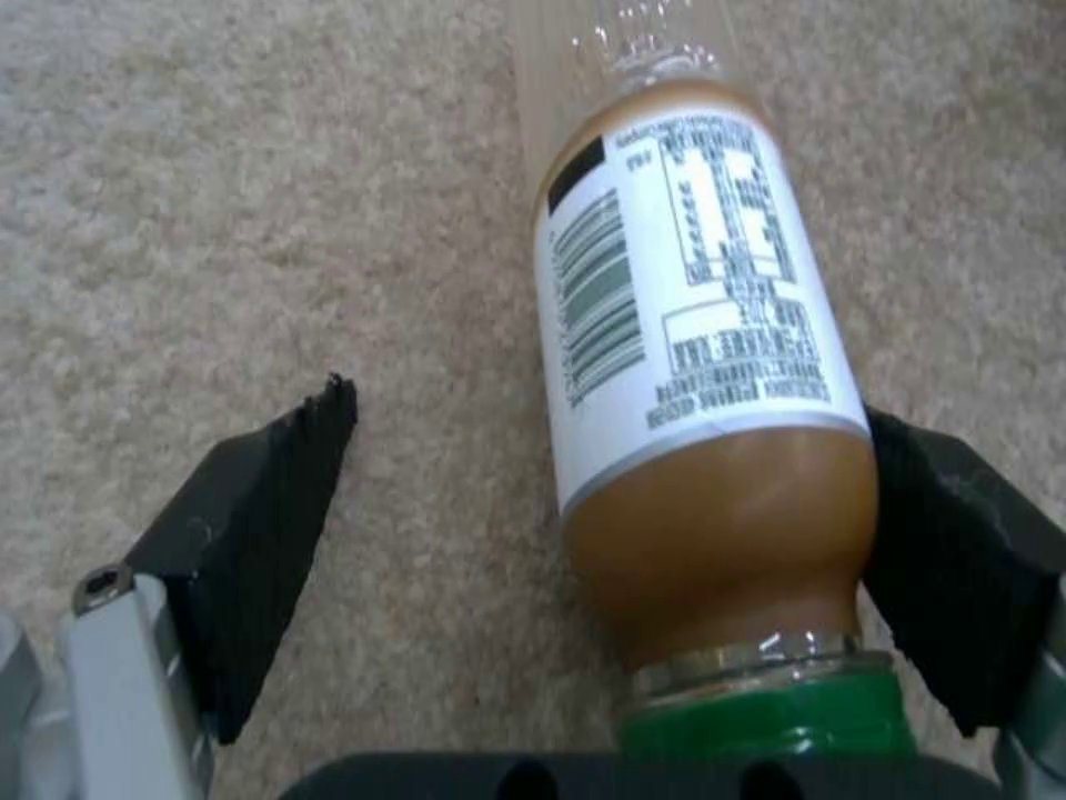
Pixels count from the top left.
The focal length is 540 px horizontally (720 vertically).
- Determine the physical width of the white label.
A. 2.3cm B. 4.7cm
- B.
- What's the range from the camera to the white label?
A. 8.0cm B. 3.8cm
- A.
